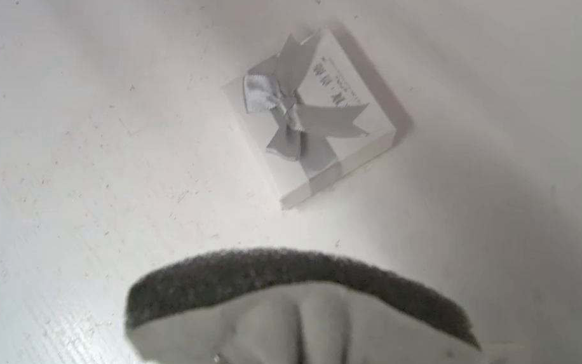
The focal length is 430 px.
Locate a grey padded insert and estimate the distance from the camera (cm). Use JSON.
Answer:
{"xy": [290, 321], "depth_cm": 7.6}

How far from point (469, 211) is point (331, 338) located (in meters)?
0.200

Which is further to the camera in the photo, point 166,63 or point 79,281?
point 166,63

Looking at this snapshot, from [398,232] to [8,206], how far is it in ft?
0.811

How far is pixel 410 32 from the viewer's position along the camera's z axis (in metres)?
0.290

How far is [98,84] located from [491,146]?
265 millimetres

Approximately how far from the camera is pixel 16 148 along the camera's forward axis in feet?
0.960

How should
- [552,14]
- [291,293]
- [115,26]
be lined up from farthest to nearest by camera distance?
[115,26]
[552,14]
[291,293]

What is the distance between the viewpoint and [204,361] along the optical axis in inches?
3.11

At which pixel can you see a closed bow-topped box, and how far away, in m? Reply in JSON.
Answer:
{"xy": [318, 116], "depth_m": 0.237}

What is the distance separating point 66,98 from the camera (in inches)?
11.81

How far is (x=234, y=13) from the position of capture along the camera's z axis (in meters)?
0.308

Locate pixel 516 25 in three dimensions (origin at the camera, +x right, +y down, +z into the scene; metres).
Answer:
(0.154, -0.100, 0.284)

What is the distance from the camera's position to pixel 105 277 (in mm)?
263

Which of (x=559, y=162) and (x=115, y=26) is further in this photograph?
(x=115, y=26)

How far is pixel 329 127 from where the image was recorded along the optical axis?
0.768 feet

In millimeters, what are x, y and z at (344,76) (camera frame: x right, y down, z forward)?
(31, -57, 244)

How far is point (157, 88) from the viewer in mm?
296

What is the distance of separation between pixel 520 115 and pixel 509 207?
0.057 meters
